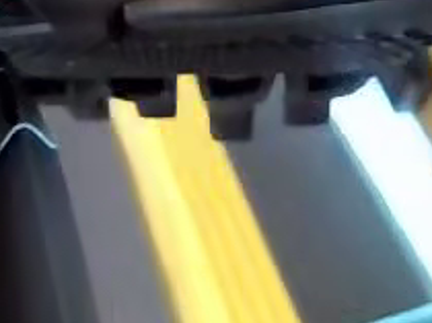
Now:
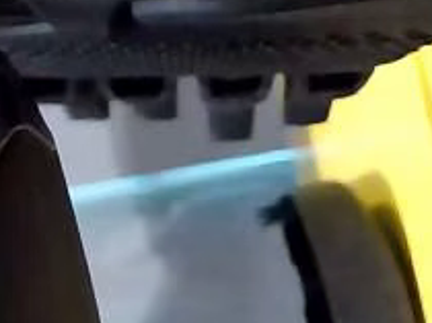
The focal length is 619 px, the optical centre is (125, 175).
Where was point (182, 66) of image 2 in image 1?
on the gripper
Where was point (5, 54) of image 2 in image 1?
on the gripper
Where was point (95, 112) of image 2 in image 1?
on the gripper
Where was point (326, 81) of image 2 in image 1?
on the gripper
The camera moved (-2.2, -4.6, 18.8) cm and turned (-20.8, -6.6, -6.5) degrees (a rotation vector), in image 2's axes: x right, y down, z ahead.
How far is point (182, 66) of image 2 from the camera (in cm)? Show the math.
Match in image 1: it moves with the camera, so can't triangulate
Estimated depth ≈ 8.4 cm
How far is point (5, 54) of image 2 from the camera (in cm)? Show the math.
Match in image 1: it moves with the camera, so can't triangulate
Estimated depth ≈ 7.8 cm
